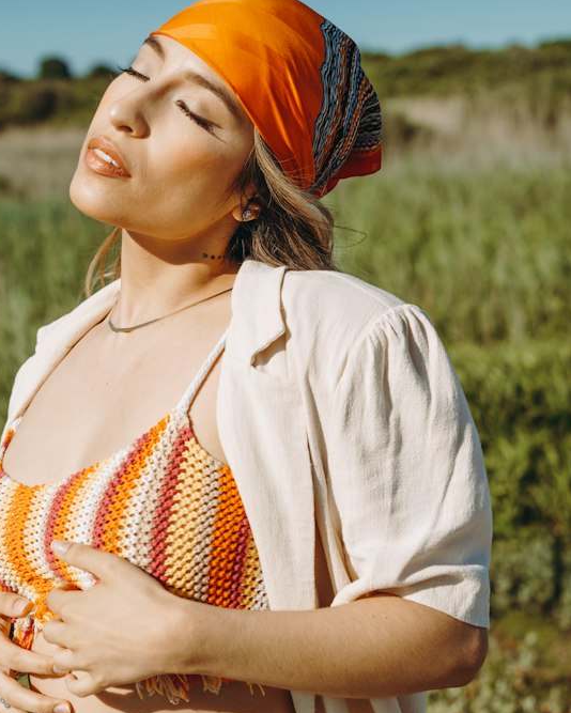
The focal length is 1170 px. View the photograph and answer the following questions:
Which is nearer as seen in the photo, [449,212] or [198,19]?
[198,19]

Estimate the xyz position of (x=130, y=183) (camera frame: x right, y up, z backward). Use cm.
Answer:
(-20, 22, -148)

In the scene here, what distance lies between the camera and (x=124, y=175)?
1.47 m

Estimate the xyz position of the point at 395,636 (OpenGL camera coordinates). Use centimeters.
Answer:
(12, -31, -129)

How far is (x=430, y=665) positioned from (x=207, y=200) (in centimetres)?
64

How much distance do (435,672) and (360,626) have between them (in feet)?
0.38

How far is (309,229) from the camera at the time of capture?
5.20 feet

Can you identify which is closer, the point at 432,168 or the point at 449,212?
the point at 449,212

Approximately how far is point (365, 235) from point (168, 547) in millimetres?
708

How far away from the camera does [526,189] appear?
476 inches

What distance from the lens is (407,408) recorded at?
131cm

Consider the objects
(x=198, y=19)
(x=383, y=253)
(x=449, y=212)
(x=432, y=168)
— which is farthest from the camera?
(x=432, y=168)

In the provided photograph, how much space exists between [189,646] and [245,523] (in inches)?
7.3

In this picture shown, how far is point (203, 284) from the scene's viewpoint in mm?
1605

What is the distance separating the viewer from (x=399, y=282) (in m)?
8.07

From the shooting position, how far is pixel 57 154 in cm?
2497

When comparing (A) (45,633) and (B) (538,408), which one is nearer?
(A) (45,633)

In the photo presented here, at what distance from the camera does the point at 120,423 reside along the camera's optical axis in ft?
4.89

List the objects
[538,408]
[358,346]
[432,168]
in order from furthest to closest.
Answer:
[432,168] > [538,408] > [358,346]

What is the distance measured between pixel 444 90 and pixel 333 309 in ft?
119

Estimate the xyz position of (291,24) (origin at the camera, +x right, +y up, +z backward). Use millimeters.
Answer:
(7, 427, -1515)

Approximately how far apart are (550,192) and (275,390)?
36.3 feet

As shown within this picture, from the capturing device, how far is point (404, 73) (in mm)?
40575
